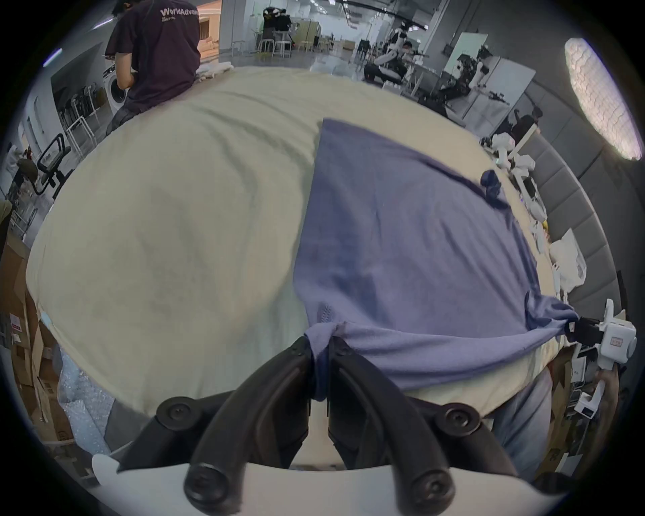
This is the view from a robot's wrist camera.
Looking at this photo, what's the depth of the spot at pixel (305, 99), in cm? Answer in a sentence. That's 37.7 cm.
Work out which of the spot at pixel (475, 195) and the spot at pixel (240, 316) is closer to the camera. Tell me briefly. The spot at pixel (240, 316), by the look of it.
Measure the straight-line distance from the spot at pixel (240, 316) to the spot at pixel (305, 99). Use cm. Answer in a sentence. I'd say 51.2 cm.
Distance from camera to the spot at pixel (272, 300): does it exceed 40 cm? no
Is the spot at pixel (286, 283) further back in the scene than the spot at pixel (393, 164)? no
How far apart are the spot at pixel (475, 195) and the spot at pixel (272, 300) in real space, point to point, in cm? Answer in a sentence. The distance is about 50.3 cm.
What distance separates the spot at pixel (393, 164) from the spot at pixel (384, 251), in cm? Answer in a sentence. The distance is about 19.5 cm.
